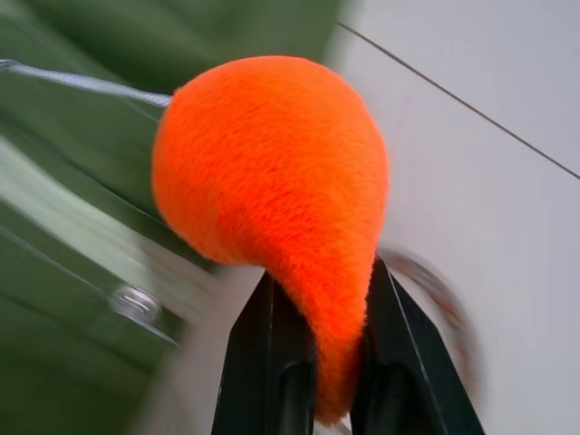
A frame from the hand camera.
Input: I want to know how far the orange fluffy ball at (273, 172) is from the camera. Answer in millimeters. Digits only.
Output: 65
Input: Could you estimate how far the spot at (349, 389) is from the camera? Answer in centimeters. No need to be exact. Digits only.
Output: 6
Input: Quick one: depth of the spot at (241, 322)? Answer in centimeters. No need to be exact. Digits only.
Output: 6
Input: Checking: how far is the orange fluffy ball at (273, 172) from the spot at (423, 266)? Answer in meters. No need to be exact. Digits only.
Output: 0.12
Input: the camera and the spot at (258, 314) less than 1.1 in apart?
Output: no
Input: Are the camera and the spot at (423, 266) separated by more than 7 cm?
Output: yes
